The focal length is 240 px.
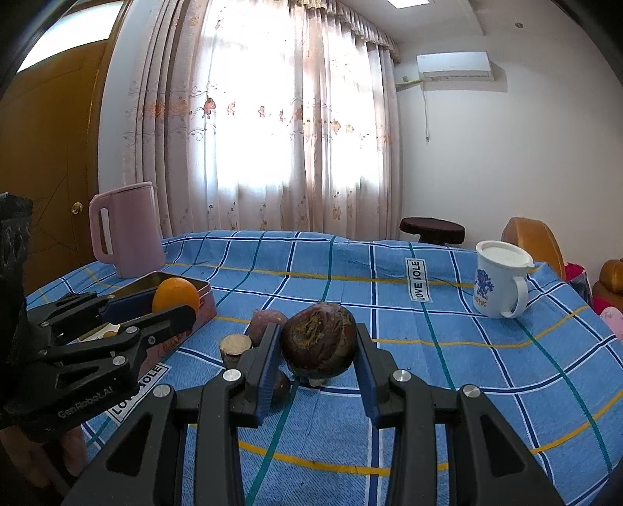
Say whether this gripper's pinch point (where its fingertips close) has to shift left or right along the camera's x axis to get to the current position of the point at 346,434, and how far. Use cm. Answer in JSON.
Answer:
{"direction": "right", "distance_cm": 2.3}

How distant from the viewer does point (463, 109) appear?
5.333ft

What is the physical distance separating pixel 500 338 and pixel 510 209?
2229 millimetres

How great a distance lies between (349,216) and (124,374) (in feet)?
6.320

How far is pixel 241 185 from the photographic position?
4.145 feet

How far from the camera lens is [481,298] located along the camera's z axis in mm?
294

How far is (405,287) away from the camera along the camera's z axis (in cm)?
37.9

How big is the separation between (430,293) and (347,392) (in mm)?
244

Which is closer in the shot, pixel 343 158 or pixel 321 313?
pixel 321 313

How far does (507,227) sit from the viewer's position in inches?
47.82

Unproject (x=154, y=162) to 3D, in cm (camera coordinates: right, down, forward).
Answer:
(-72.5, -48.2, 83.0)

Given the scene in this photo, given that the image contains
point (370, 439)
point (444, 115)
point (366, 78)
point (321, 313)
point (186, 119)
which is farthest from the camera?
point (444, 115)

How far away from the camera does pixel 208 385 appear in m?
0.069

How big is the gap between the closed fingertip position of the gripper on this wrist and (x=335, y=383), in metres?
0.104

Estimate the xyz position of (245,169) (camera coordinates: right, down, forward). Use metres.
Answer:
(-0.388, -0.557, 1.238)

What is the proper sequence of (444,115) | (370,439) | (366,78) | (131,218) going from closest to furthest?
(370,439), (131,218), (366,78), (444,115)

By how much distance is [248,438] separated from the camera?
0.478ft

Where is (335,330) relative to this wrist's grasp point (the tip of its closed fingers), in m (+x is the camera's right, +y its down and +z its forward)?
(0.008, -0.010, -0.031)

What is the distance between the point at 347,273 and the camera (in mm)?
416

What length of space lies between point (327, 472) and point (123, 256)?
0.567 metres

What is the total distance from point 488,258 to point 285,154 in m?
1.370

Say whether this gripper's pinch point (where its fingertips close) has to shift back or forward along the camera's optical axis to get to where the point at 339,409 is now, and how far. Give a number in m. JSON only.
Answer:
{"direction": "forward", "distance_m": 0.046}

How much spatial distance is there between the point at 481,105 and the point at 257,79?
6.750ft

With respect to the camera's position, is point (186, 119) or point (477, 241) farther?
point (477, 241)

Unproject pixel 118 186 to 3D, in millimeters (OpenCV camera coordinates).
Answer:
(-878, -365, 754)

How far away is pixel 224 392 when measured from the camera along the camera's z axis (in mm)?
68

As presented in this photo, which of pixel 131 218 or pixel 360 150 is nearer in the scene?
pixel 131 218
